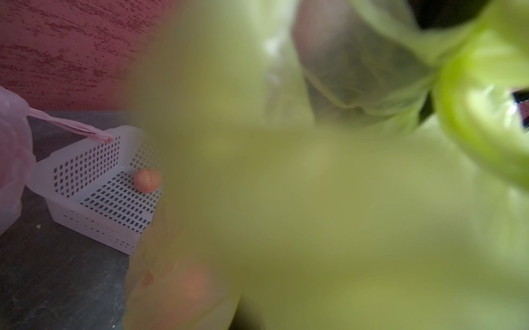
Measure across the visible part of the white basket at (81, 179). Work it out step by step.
Real size ≈ 23.2 cm
Edge pixels: (75, 231), (123, 126)
Size in pixels = √((123 - 75)² + (231 - 126)²) = 115 px
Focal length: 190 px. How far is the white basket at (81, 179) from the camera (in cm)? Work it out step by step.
Distance from the camera = focal length · real size / size in pixels = 190 · 23.2 / 115 = 38.3 cm
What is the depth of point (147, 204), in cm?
46.4
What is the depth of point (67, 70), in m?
0.466
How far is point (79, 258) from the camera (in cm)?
31.6
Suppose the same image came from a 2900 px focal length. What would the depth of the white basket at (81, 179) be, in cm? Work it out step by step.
Distance from the camera = focal length · real size / size in pixels = 2900 · 23.2 / 115 = 585.0 cm
